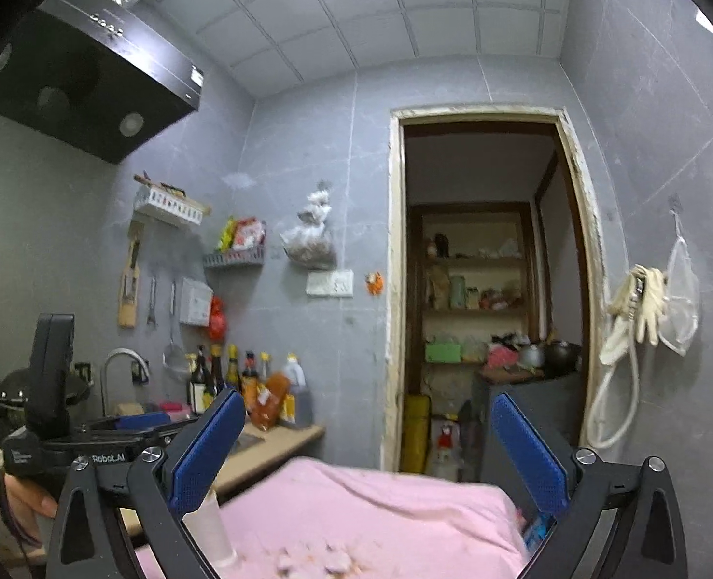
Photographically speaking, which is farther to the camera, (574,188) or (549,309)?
(549,309)

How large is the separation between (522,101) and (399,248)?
83.8 cm

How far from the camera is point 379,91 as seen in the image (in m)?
1.11

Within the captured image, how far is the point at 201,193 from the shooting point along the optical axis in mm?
1086

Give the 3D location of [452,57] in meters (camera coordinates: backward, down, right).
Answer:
(-1.019, -1.095, 0.434)

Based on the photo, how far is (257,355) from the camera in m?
1.09

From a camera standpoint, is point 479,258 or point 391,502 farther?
point 479,258

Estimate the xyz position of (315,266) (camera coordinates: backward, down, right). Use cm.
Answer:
(-102.4, -8.2, -14.1)

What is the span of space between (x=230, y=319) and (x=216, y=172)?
663 millimetres

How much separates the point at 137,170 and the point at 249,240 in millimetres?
530

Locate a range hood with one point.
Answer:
(78, 80)

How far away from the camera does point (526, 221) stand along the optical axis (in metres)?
1.94

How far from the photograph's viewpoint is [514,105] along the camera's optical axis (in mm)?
905

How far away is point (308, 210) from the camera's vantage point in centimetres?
100.1

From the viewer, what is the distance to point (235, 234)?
1132mm

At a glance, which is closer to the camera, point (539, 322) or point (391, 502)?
point (391, 502)

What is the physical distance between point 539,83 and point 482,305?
1.58 m

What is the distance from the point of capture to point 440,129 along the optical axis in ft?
3.62
